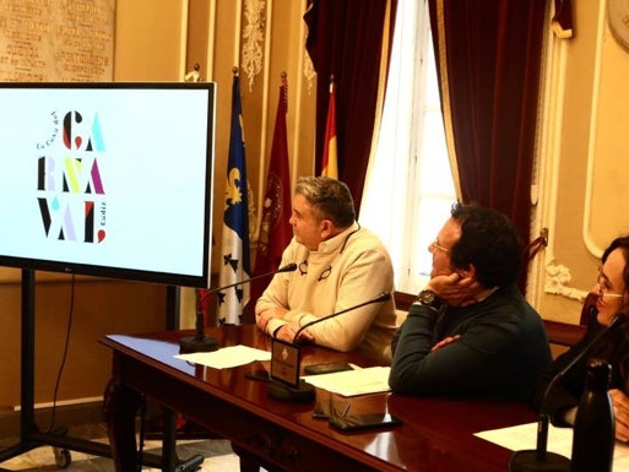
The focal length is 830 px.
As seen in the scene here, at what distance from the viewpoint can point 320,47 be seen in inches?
160

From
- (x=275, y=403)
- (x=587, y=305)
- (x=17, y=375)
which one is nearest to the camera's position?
(x=275, y=403)

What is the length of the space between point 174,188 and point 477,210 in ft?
4.44

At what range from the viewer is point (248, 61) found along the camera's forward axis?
4266 millimetres

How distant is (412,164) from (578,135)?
1082mm

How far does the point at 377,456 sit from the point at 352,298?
1.19m

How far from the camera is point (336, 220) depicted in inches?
115

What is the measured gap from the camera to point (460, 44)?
129 inches

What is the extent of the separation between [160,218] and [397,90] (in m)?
1.40

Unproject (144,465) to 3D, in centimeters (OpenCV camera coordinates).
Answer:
(-68, 91, 328)

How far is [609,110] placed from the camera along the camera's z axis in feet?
9.18

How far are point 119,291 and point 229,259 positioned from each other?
57 centimetres

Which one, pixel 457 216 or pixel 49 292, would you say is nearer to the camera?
pixel 457 216

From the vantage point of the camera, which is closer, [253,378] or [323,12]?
[253,378]

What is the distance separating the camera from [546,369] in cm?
204

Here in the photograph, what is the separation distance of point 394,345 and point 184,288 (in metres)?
1.87

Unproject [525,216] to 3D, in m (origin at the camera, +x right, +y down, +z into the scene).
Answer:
(0.77, -0.07, 3.03)

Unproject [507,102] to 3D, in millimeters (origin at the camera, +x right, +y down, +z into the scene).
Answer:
(708, -492, 3066)

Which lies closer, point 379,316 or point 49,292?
point 379,316

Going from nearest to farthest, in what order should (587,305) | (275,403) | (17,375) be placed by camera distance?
(275,403)
(587,305)
(17,375)

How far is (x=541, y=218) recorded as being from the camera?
120 inches

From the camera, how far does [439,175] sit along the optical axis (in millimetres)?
3781

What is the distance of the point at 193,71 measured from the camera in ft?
12.9
